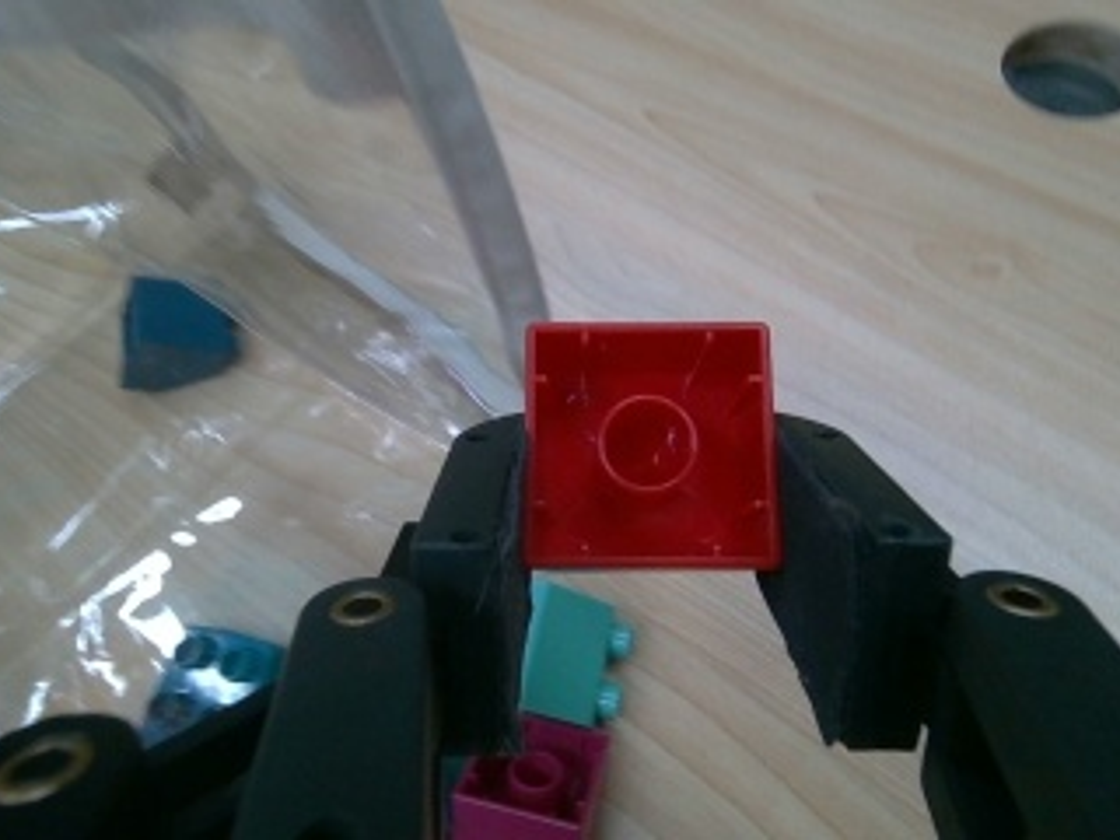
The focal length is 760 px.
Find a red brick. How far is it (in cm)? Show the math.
Position in the image: (645, 449)
Opposite edges: (652, 323), (652, 565)
Apparent size = 565 - 323 = 242 px
Real size ~ 3.1 cm
Distance from the camera = focal length * real size / apparent size = 760 * 3.1 / 242 = 9.7 cm
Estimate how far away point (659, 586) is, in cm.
22.0
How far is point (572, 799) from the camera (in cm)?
18.3
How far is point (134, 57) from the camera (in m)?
0.352
